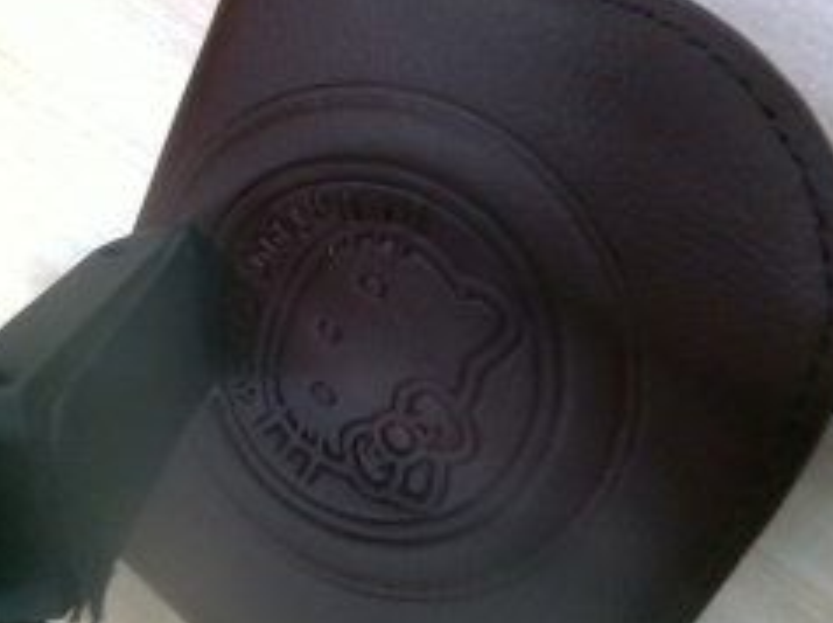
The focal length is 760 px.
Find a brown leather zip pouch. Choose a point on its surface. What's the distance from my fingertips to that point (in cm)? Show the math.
Where the fingertips would meet: at (499, 271), depth ≈ 11.2 cm
Brown leather zip pouch: at (498, 169), depth ≈ 8.2 cm
Forward = object depth − fingertip depth = 8.2 − 11.2 = -3.0 cm
Right of the fingertips ≈ -0.2 cm
Down from the fingertips ≈ -1.3 cm
Distance = √(forward² + right² + down²) = √((-3.0)² + (-0.2)² + (-1.3)²) = 3.3 cm
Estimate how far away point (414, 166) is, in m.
0.09
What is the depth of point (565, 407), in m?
0.09
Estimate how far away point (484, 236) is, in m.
0.09
